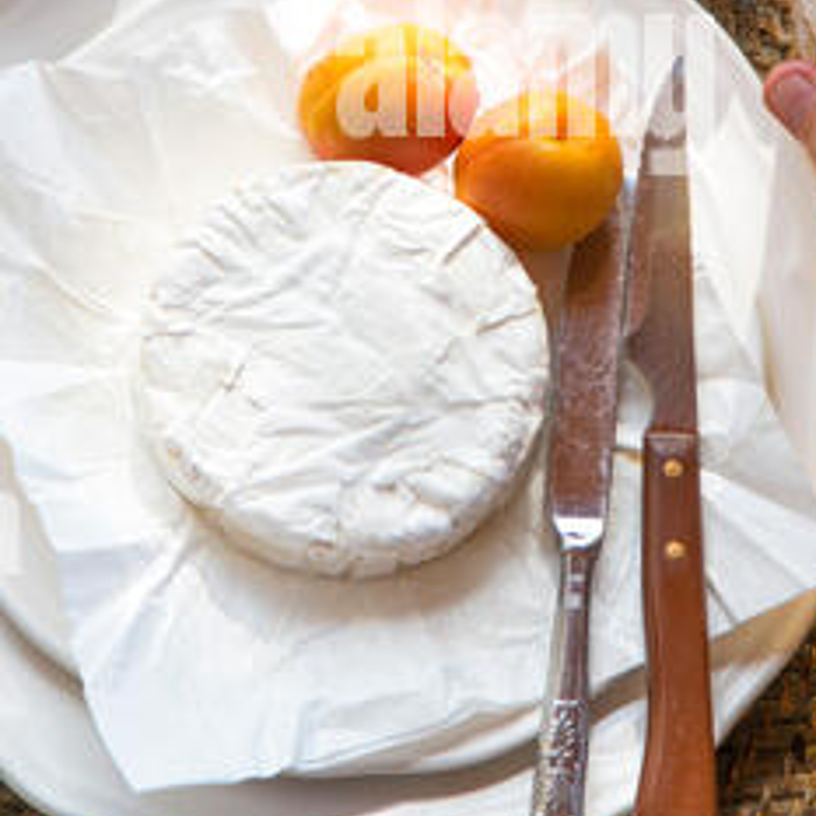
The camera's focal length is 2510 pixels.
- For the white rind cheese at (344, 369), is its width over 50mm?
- Yes.
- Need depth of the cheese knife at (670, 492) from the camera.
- 657mm.
